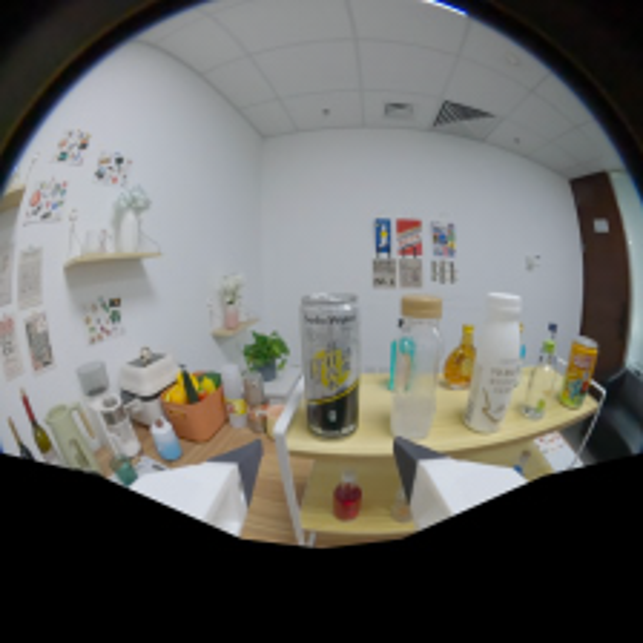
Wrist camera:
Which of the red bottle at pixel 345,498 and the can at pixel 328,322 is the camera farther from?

red bottle

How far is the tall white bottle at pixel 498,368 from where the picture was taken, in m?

0.196

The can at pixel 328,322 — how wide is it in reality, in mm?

50

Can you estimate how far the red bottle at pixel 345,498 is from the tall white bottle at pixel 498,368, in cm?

24.1

